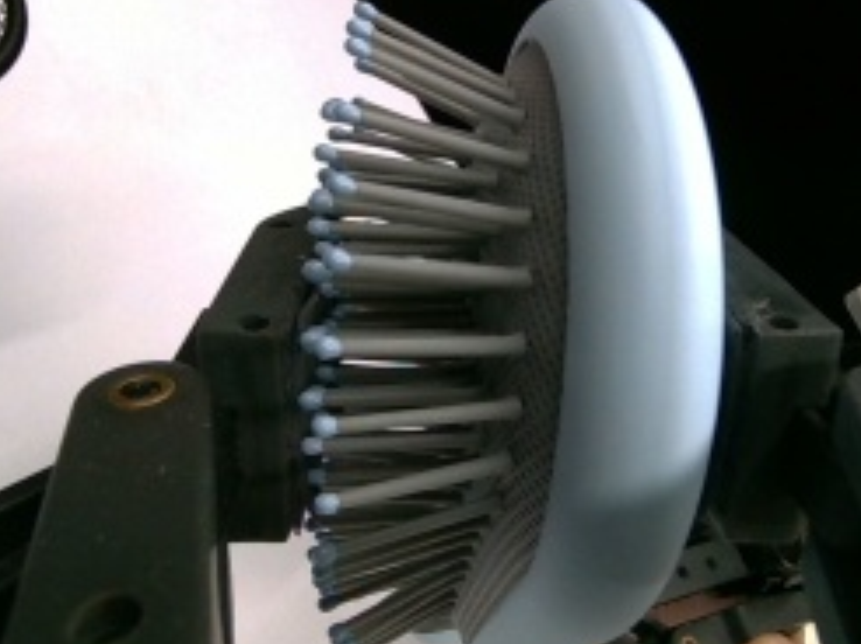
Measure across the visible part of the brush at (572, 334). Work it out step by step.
Physical size ≈ 4.4 cm
Opposite edges: (302, 334), (719, 334)
Size in pixels = 719 − 302 = 417 px
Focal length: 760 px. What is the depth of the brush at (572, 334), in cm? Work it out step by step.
Depth = focal length × physical size / size in pixels = 760 × 4.4 / 417 = 8.0 cm
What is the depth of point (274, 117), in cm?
44.3
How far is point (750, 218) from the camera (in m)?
0.999
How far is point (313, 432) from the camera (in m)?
0.084
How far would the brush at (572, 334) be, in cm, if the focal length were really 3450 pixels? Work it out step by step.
Depth = focal length × physical size / size in pixels = 3450 × 4.4 / 417 = 36.4 cm
